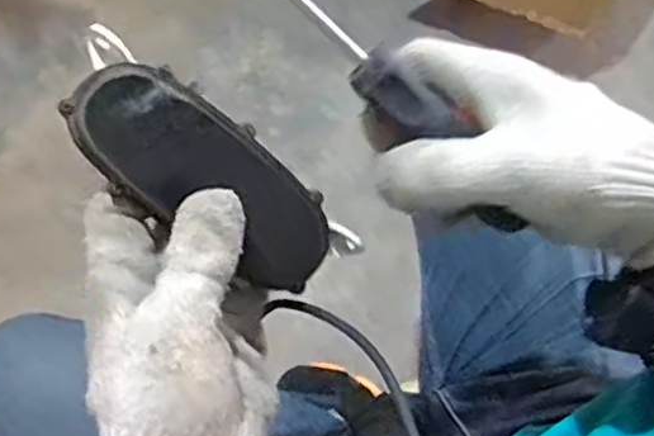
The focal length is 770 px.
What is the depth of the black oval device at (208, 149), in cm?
35.4
